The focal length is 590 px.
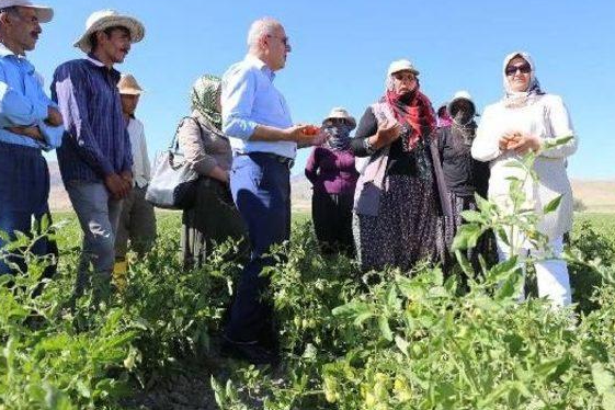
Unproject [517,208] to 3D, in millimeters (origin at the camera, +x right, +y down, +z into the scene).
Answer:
(483, 9, 1348)

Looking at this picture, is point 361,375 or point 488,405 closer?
point 488,405

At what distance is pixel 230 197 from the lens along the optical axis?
12.3 feet

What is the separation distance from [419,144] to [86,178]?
196 centimetres

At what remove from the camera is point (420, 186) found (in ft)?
12.1

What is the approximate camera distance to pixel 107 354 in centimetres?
149

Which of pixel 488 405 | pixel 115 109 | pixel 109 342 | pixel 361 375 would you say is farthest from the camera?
pixel 115 109

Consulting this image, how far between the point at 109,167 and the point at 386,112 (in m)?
1.71

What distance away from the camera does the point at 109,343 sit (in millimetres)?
1487

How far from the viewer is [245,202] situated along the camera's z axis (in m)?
3.12

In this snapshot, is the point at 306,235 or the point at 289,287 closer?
the point at 289,287

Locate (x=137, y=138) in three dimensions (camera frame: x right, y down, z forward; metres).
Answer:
(-1.41, -0.55, 4.94)

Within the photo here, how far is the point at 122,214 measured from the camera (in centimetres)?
438

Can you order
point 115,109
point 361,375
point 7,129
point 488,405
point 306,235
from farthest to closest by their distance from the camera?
1. point 306,235
2. point 115,109
3. point 7,129
4. point 361,375
5. point 488,405

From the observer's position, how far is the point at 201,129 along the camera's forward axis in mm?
3755

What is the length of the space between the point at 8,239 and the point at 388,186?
7.88 ft

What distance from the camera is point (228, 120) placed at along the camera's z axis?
10.1ft

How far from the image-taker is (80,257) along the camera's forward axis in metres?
2.92

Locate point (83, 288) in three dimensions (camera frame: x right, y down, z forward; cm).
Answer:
(-102, 38, 273)

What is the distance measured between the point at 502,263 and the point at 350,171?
375 centimetres

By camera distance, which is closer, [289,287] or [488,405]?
[488,405]

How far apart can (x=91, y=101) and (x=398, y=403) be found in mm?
2380

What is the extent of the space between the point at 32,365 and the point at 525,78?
10.2 feet
